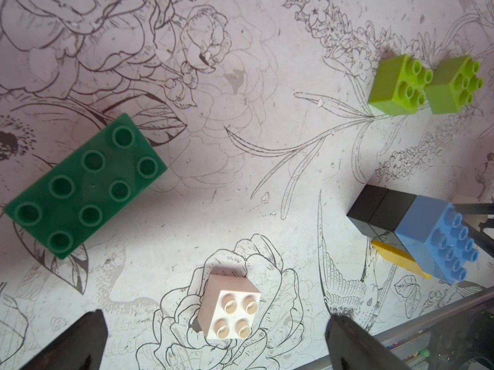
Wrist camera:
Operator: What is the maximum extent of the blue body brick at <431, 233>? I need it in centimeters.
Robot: roughly 6.0cm
